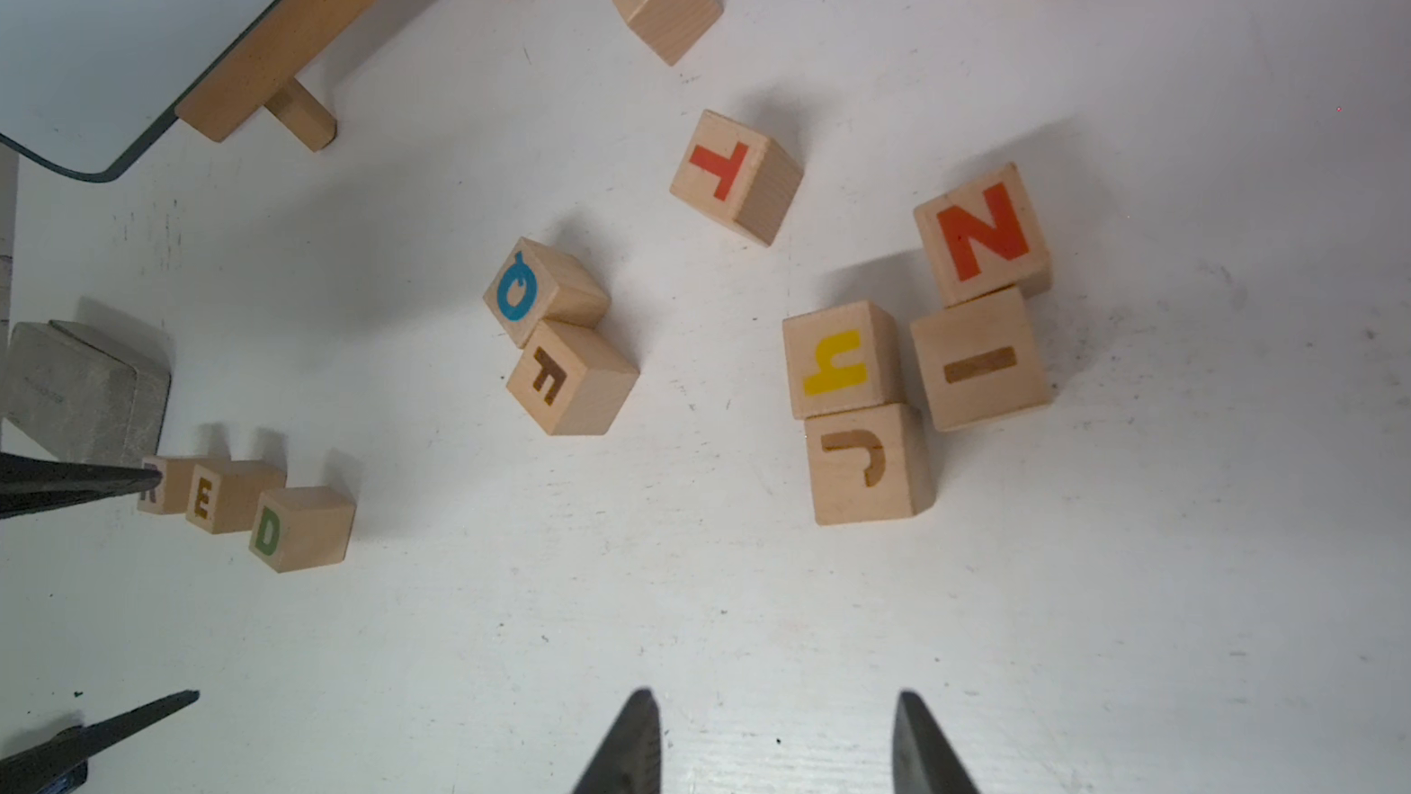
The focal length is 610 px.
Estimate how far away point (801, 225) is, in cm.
21.8
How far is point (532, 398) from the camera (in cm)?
22.4
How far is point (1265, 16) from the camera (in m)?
0.16
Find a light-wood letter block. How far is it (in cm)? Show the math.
Position in the image: (983, 371)
Edges: (963, 303), (995, 419)
Size in pixels = sqrt((995 - 963)**2 + (419 - 303)**2) = 120 px
Real size ~ 3.0 cm
Depth = focal length * real size / size in pixels = 610 * 3.0 / 120 = 15.2 cm
